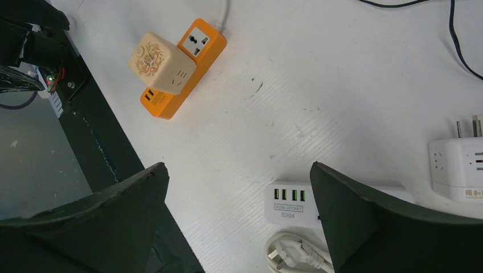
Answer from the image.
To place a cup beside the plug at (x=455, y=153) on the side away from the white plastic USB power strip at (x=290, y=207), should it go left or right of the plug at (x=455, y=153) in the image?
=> right
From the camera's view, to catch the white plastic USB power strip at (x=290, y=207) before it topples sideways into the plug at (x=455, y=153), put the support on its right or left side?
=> right
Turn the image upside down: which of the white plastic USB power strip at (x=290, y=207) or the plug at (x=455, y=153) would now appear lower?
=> the plug
